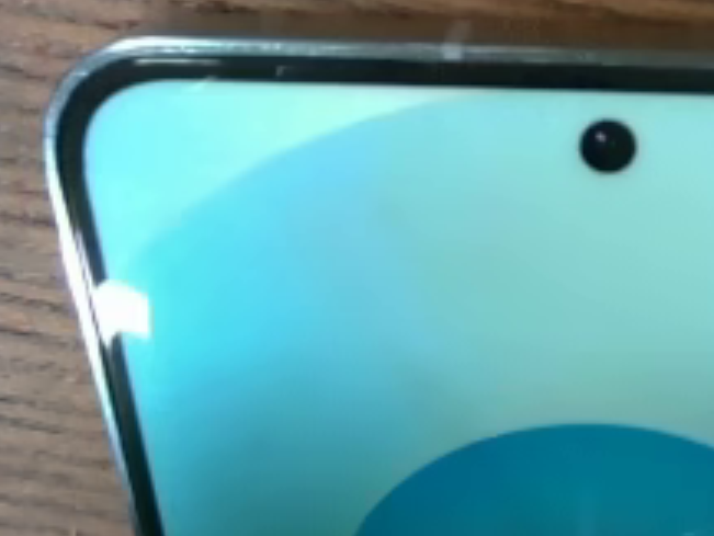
<question>I want to know how far the spot at pixel (310,438) is from the camera.
Options: 32.1 centimetres | 15.7 centimetres | 65.8 centimetres | 7.6 centimetres</question>
<answer>7.6 centimetres</answer>
<question>How far is the spot at pixel (143,100) to the spot at pixel (195,274)?</question>
<answer>1.1 centimetres</answer>
<question>Camera-to-spot at pixel (255,192) range?
Options: 6.9 centimetres | 2.6 centimetres | 4.2 centimetres</question>
<answer>6.9 centimetres</answer>
